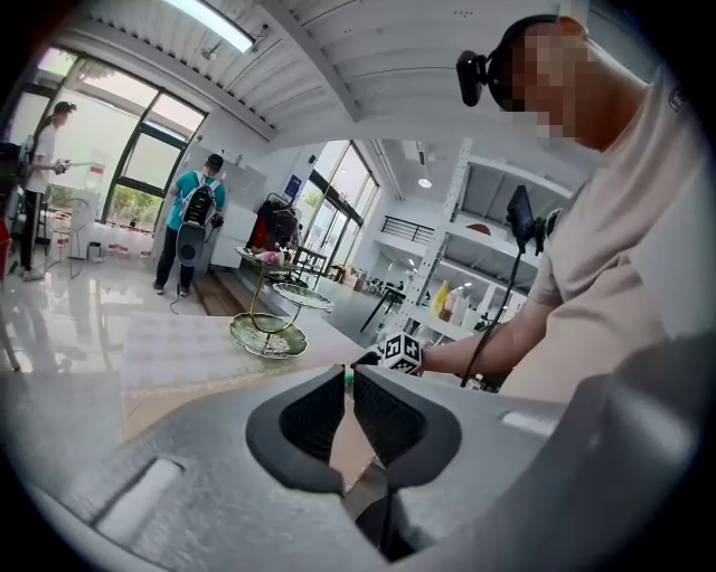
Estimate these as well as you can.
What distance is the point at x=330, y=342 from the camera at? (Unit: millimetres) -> About 698 millimetres
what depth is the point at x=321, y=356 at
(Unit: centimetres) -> About 56.6 centimetres
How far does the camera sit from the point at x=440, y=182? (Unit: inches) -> About 201.9 inches
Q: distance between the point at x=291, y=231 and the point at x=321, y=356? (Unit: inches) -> About 117.7 inches
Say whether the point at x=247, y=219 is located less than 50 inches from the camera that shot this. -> No
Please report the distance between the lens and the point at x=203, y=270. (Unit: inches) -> About 85.1 inches
